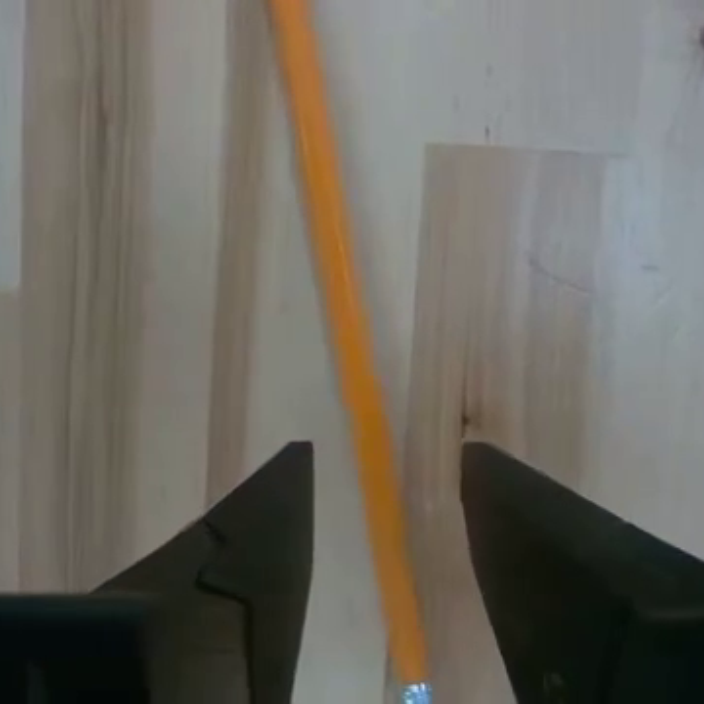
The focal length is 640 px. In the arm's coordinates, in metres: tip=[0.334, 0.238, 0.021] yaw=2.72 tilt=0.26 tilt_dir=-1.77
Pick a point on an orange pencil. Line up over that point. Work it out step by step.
Orange pencil: at (347, 372)
Going straight down, the gripper lands at: (388, 429)
Error right in the image ≈ -0.009 m
Error up in the image ≈ 0.012 m
Image right, in the arm's axes = (cos(yaw), sin(yaw)) = (cos(2.72), sin(2.72)) = (-0.912, 0.409)
Image up, in the arm's axes = (-sin(yaw), cos(yaw)) = (-0.409, -0.912)
Move = error right · image right + error up · image up = -0.009 · (-0.912, 0.409) + 0.012 · (-0.409, -0.912) = (0.003, -0.015) m
New position = tip + move = (0.334, 0.238) + (0.003, -0.015) = (0.337, 0.223) m
Length of the move = √(0.003² + (-0.015)²) = 0.015 m
Lined up already (within 0.02 m)? 0.015 < 0.02, so yes
